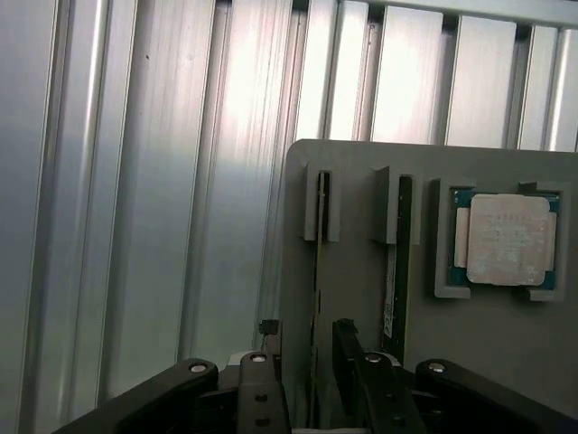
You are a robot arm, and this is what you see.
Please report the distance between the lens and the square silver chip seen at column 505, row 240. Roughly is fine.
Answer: approx. 17 cm
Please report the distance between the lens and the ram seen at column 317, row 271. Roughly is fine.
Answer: approx. 16 cm
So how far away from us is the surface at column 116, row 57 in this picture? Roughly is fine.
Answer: approx. 18 cm
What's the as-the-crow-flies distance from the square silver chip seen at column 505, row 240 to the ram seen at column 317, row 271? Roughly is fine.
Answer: approx. 9 cm
